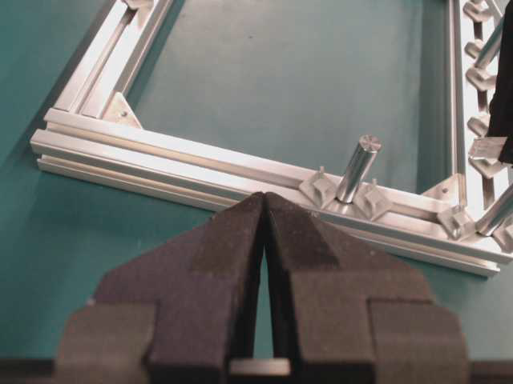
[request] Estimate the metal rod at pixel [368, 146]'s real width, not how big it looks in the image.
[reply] About 1.1cm.
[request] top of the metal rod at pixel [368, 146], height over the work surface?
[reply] Its top is 8.0cm up.
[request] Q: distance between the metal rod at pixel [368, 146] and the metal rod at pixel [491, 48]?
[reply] Straight line: 18.4cm.
